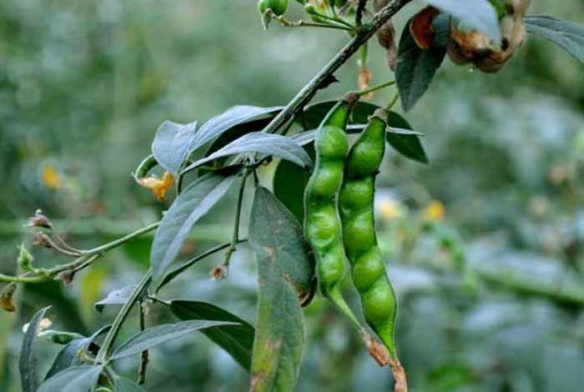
how long is the green pod at (365, 229)
Answer:
I make the green pod at (365, 229) about 6.8 cm.
how long the small twig at (144, 352) is?
Answer:
I make the small twig at (144, 352) about 2.5 cm.
Figure out the length of the plant stem at (237, 221).
Answer:
I'd put the plant stem at (237, 221) at 2.8 cm.
